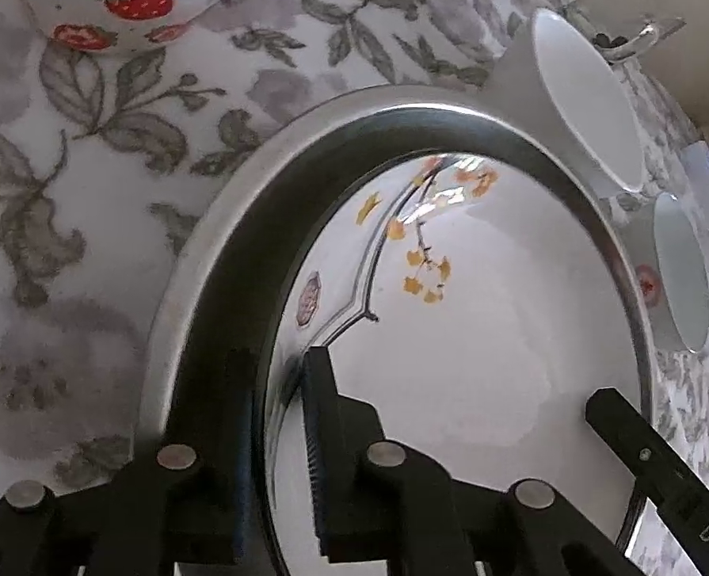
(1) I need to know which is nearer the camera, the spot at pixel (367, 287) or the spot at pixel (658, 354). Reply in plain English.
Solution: The spot at pixel (367, 287).
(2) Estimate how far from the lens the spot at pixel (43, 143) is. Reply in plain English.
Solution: I'd estimate 5.6 inches.
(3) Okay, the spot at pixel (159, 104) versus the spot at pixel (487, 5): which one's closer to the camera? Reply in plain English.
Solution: The spot at pixel (159, 104) is closer.
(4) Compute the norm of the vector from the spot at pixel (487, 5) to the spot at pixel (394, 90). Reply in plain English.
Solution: Approximately 9.7 inches.
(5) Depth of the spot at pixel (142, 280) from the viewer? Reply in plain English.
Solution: Somewhere near 6.1 inches.
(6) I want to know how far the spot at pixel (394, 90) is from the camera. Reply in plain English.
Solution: Around 5.8 inches.
